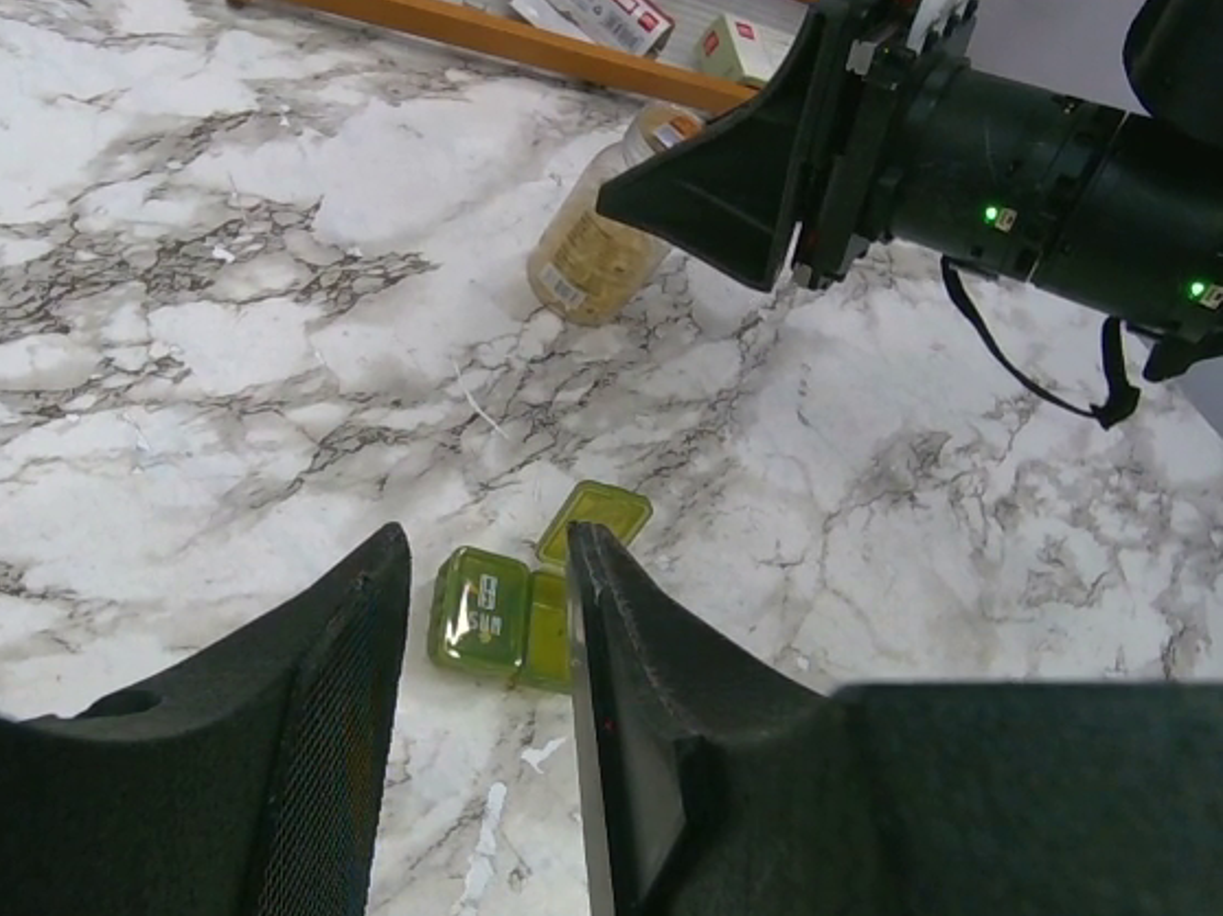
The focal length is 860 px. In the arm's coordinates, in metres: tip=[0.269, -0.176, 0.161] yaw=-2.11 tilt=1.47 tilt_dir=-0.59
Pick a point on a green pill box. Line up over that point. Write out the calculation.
Green pill box: pixel (481, 588)
Where the gripper would land: (311, 744)
Offset right in the image ≈ 0.045 m
Offset up in the image ≈ 0.048 m
Image right, in the arm's axes = (cos(yaw), sin(yaw)) = (cos(-2.11), sin(-2.11)) = (-0.513, -0.858)
Image up, in the arm's axes = (-sin(yaw), cos(yaw)) = (0.858, -0.513)
Move = offset right × image right + offset up × image up = 0.045 × (-0.513, -0.858) + 0.048 × (0.858, -0.513) = (0.018, -0.063) m
Goal = tip + move = (0.269, -0.176) + (0.018, -0.063) = (0.287, -0.239) m
Length of the move = √(0.018² + (-0.063)²) = 0.066 m
Lined up before moving (within 0.02 m)? 0.066 ≥ 0.02, so no
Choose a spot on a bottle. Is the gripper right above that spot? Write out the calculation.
Bottle: pixel (592, 264)
Where the gripper would land: (311, 744)
Offset right in the image ≈ 0.088 m
Offset up in the image ≈ 0.200 m
Image right, in the arm's axes = (cos(yaw), sin(yaw)) = (cos(-2.11), sin(-2.11)) = (-0.513, -0.858)
Image up, in the arm's axes = (-sin(yaw), cos(yaw)) = (0.858, -0.513)
Move = offset right × image right + offset up × image up = 0.088 × (-0.513, -0.858) + 0.200 × (0.858, -0.513) = (0.126, -0.178) m
Goal = tip + move = (0.269, -0.176) + (0.126, -0.178) = (0.395, -0.354) m
Length of the move = √(0.126² + (-0.178)²) = 0.218 m
Lined up (within 0.02 m)? 0.218 ≥ 0.02, so no
